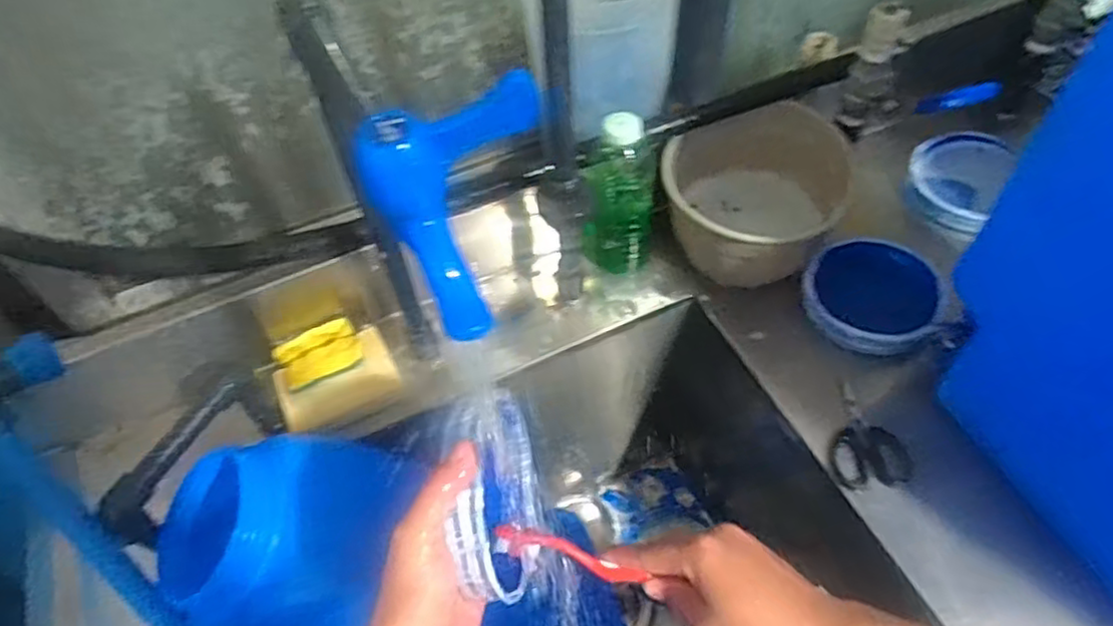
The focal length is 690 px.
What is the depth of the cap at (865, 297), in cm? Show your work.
Edges: (801, 294), (945, 294)
Actual size parallel to the image plane ~ 13.3 cm
Apparent size = 945 - 801 = 144 px
Distance from the camera = focal length * actual size / apparent size = 690 * 13.3 / 144 = 63.7 cm
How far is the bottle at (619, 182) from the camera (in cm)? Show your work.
Edges: (621, 111), (618, 274)
Actual size parallel to the image plane ~ 15.2 cm
Apparent size = sqrt((621 - 618)**2 + (274 - 111)**2) = 163 px
Distance from the camera = focal length * actual size / apparent size = 690 * 15.2 / 163 = 64.3 cm
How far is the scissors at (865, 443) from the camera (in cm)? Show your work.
Edges: (842, 392), (912, 470)
Actual size parallel to the image plane ~ 8.8 cm
Apparent size = sqrt((912 - 842)**2 + (470 - 392)**2) = 105 px
Distance from the camera = focal length * actual size / apparent size = 690 * 8.8 / 105 = 57.8 cm
